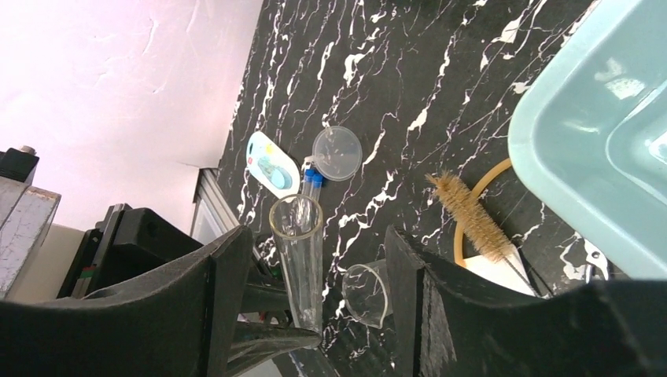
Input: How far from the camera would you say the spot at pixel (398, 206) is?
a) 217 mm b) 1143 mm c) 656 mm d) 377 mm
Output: d) 377 mm
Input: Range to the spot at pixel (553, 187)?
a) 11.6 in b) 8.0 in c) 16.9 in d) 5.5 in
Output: d) 5.5 in
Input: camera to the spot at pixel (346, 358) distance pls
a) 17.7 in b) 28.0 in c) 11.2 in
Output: a) 17.7 in
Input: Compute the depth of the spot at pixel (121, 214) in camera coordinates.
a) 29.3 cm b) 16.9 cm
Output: b) 16.9 cm
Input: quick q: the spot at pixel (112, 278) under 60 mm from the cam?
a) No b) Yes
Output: a) No
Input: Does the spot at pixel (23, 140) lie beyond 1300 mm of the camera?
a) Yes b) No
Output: b) No
